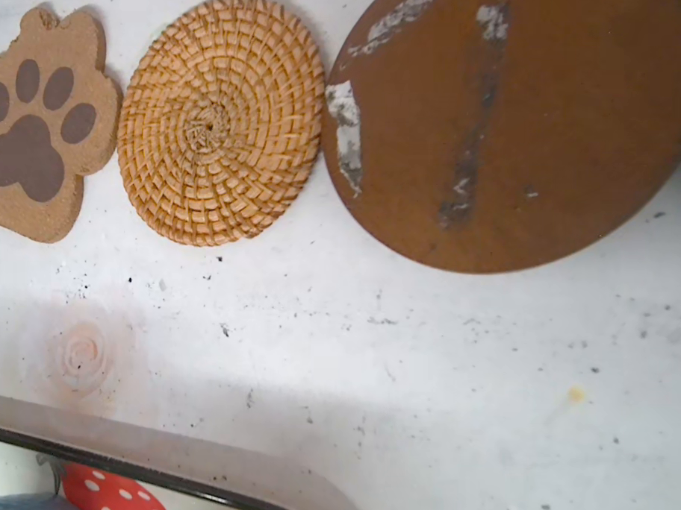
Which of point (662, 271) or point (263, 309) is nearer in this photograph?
point (662, 271)

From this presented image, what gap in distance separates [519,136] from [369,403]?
10.1cm

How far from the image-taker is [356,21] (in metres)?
0.221

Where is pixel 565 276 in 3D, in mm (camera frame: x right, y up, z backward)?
(69, -7, -197)

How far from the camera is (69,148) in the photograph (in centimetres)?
24.4

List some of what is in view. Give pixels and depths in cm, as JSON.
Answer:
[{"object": "dark brown round", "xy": [517, 92], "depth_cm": 19.4}]

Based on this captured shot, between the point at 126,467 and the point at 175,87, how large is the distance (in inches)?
6.69

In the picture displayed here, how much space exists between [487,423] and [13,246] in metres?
0.254

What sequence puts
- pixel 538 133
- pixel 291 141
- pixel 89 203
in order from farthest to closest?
pixel 89 203
pixel 291 141
pixel 538 133

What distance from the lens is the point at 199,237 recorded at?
223 millimetres

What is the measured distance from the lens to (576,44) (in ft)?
0.627

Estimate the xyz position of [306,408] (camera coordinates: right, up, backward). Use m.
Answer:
(-0.015, -0.060, -0.211)

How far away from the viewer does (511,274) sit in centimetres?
20.0

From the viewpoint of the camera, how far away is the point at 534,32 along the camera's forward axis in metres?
0.194

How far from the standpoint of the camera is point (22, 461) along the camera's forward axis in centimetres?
23.9

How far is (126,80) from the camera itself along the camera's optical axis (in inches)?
9.73

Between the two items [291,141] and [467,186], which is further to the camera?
[291,141]

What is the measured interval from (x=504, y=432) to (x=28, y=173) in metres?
0.255
